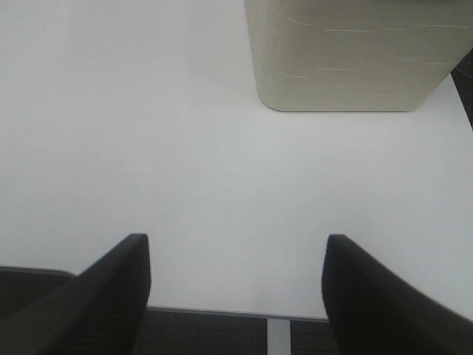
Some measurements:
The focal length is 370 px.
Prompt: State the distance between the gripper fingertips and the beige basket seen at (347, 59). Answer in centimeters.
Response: 25.6 centimeters

